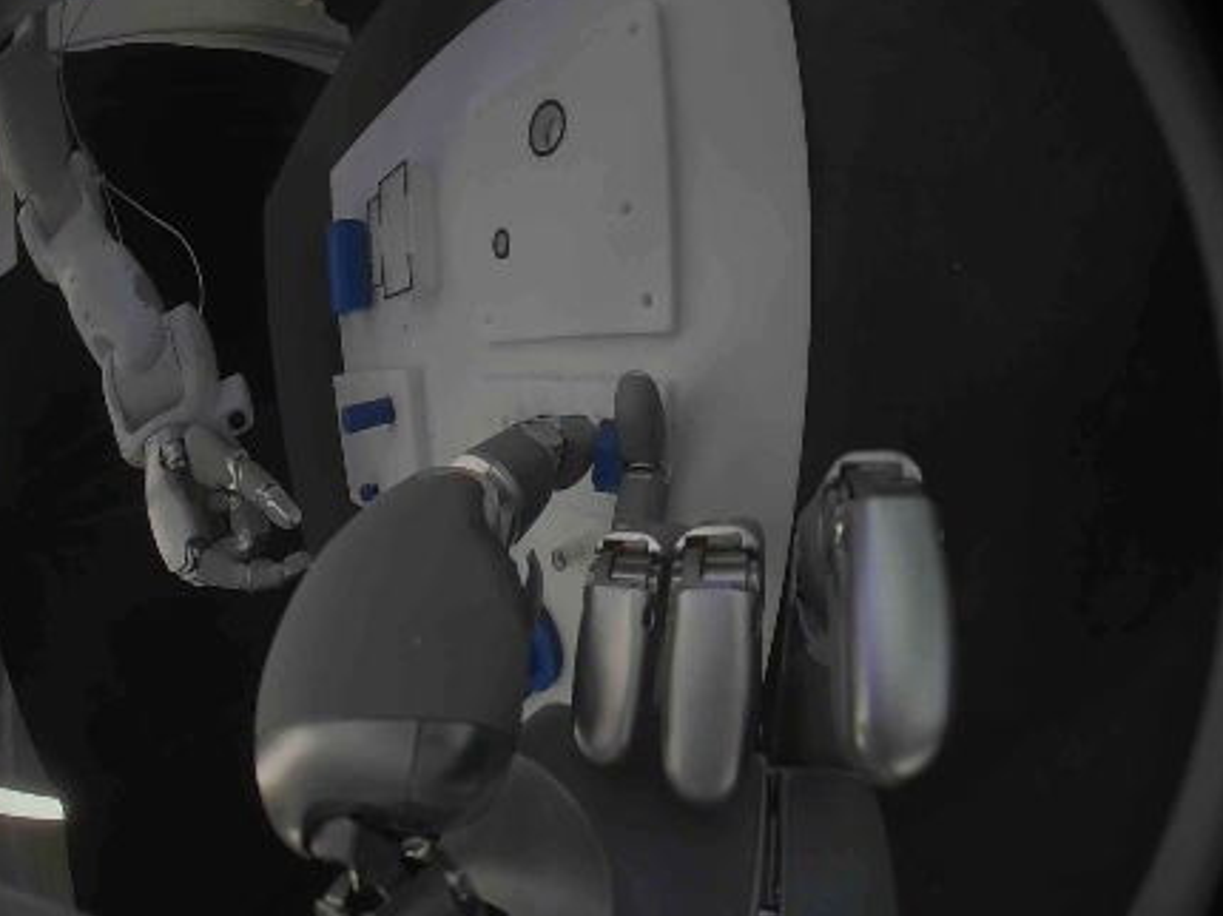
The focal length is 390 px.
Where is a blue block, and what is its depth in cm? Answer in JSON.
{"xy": [345, 240], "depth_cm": 24.1}
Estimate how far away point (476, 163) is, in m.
0.17
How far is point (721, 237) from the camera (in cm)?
12.5
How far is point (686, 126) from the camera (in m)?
0.12
